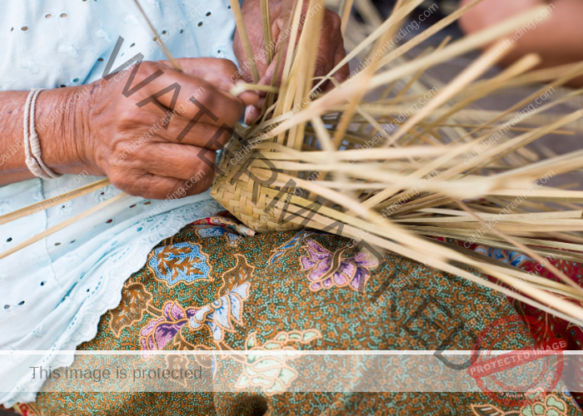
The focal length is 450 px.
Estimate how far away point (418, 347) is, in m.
0.236
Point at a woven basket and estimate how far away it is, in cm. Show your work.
Position in the image: (249, 192)
Opposite edges: (222, 152), (278, 230)
Apparent size = √((278 − 222)² + (230 − 152)²) = 96 px
Physical size ≈ 6.7 cm
Depth = focal length × physical size / apparent size = 450 × 6.7 / 96 = 31.4 cm
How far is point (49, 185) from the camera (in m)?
0.353
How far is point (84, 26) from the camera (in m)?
0.338
